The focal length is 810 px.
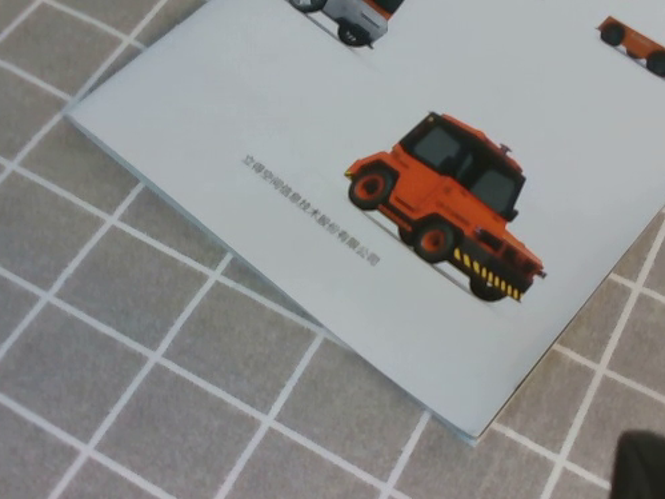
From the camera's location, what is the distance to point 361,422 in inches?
11.05

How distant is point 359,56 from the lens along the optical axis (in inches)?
13.87

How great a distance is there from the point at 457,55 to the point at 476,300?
11.7cm

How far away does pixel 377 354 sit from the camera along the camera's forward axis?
0.289 metres

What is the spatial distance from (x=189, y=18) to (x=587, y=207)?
0.186 metres

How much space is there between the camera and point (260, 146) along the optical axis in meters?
0.329

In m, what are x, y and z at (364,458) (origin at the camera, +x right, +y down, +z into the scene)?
(0.011, 0.072, 0.275)

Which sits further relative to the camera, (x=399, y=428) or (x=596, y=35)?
(x=596, y=35)

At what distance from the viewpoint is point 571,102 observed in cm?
34.9

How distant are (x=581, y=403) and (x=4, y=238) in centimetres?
21.9

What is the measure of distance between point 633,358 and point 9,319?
0.741ft

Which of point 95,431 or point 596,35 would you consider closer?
point 95,431

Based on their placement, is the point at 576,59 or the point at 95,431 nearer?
the point at 95,431

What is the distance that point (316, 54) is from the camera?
13.84 inches

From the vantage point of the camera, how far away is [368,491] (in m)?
0.270

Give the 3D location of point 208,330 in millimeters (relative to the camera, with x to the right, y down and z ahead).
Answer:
(-45, 29, 293)

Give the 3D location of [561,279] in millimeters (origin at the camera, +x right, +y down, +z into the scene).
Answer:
(88, 12, 309)

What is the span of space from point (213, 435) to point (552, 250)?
147 mm

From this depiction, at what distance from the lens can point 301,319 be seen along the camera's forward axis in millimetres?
297

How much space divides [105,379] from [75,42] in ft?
0.490

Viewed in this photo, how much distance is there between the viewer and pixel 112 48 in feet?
1.138
